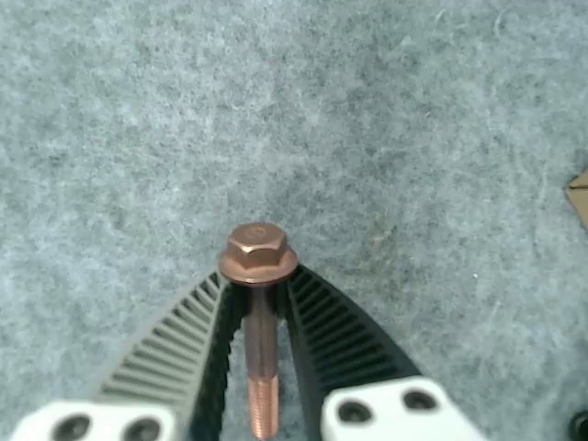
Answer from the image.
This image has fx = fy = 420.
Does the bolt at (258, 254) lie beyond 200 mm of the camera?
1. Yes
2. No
2

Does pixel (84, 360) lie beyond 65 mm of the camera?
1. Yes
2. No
1

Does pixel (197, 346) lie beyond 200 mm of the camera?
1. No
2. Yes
1

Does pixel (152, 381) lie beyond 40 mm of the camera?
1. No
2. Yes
2

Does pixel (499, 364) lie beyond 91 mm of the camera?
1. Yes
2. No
1

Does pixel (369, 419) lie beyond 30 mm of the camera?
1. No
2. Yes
2

